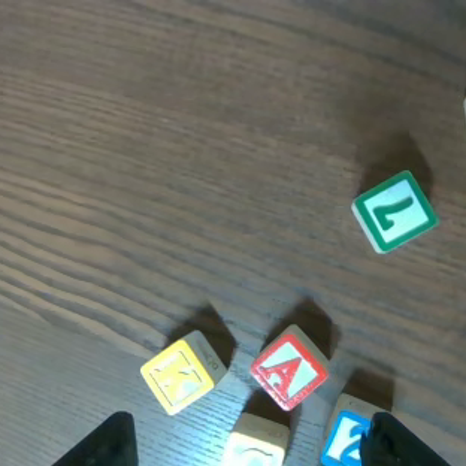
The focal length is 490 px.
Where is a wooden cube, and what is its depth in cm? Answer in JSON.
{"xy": [253, 456], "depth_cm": 24.4}
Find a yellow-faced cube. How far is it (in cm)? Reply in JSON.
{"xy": [184, 372], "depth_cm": 24.9}
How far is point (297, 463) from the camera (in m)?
0.271
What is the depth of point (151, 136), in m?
0.280
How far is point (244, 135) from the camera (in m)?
0.270
